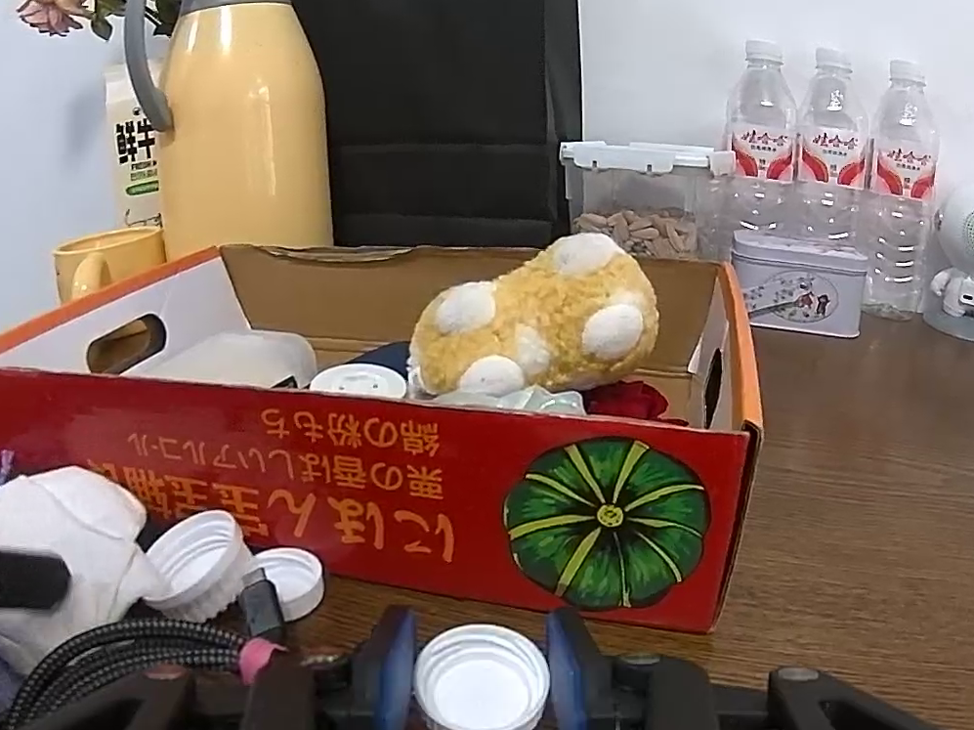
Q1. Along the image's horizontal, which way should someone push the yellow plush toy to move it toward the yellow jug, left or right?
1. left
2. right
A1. 1.

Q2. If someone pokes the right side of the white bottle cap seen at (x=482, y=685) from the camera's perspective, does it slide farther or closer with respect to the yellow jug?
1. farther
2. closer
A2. 2.

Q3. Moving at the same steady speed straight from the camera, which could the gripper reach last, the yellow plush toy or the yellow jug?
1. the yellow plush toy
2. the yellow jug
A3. 2.

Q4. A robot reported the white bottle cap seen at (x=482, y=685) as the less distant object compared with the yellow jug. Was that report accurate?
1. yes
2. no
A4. 1.

